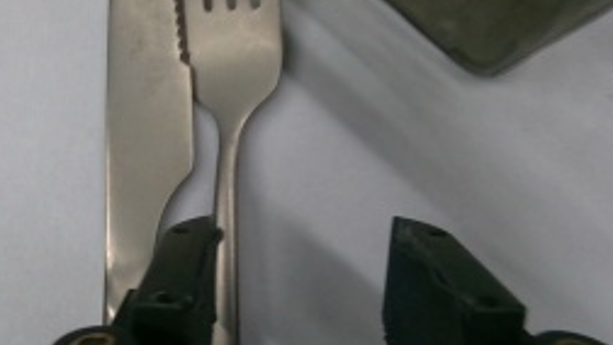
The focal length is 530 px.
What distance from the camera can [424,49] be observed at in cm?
13.8

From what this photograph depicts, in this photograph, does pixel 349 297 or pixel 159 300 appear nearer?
pixel 159 300

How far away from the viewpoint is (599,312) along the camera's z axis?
0.132 m

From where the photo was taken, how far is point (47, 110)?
0.123 metres

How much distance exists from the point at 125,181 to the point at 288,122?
4.1 centimetres

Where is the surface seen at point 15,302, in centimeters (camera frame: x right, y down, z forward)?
(-6.8, 3.0, 11.6)

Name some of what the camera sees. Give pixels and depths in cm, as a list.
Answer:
- serrated knife [144, 110]: 12.5 cm
- steel fork [232, 110]: 12.6 cm

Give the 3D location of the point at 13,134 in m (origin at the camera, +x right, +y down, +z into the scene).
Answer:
(-0.070, -0.009, 0.121)

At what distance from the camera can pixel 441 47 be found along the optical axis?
5.40 inches

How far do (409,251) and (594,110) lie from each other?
7.9cm

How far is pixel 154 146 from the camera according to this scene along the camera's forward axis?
12.3 centimetres

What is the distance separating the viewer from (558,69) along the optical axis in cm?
14.1

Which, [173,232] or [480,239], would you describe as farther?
[480,239]

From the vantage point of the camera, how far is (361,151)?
131 mm

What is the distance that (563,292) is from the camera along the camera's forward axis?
0.433 feet

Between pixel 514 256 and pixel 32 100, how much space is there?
0.401 feet

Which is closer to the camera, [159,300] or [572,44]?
[159,300]

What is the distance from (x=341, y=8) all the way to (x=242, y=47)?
0.028 metres
